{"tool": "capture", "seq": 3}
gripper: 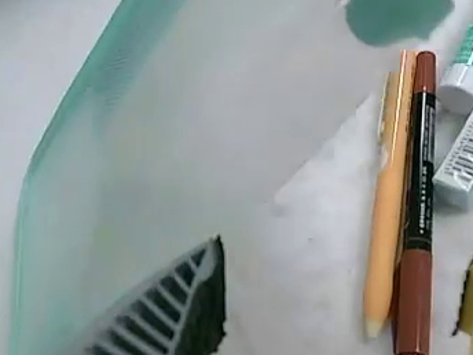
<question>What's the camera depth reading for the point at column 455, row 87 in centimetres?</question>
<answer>26.3 centimeters</answer>
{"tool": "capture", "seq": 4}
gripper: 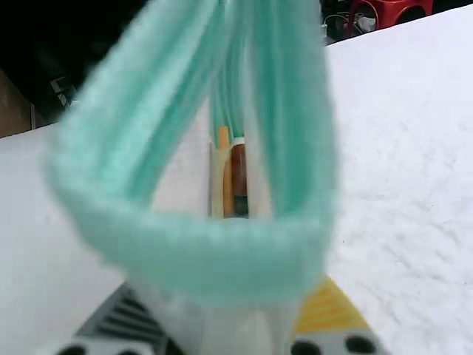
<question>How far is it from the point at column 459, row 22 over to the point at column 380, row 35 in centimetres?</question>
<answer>11.8 centimeters</answer>
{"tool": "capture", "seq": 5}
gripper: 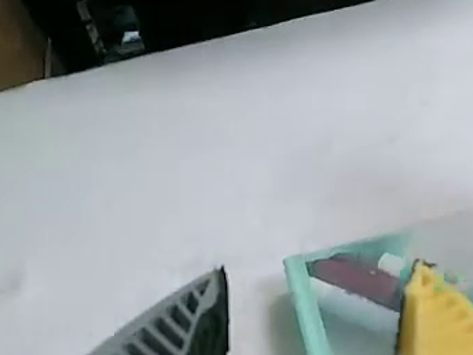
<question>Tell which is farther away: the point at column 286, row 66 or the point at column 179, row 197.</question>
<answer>the point at column 286, row 66</answer>
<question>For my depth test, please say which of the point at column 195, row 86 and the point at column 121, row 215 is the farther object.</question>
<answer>the point at column 195, row 86</answer>
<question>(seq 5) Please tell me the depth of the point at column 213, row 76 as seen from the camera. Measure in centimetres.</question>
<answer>45.1 centimeters</answer>
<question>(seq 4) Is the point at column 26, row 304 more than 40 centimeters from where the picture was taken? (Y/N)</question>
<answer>N</answer>
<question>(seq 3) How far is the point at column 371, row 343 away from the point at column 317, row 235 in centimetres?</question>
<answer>5.2 centimeters</answer>
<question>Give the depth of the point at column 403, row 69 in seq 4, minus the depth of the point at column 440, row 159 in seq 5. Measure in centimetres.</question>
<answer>8.4 centimeters</answer>
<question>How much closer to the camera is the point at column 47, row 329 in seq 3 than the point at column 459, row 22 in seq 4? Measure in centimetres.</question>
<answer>20.4 centimeters</answer>
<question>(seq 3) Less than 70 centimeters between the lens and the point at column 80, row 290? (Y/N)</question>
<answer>Y</answer>
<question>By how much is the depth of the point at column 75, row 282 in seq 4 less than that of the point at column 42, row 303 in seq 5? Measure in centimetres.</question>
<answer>6.4 centimeters</answer>
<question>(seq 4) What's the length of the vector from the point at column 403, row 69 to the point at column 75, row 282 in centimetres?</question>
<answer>43.9 centimeters</answer>
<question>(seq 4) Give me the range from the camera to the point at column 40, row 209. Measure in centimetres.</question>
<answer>34.4 centimeters</answer>
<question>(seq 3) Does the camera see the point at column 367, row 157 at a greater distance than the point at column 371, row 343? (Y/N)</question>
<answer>Y</answer>
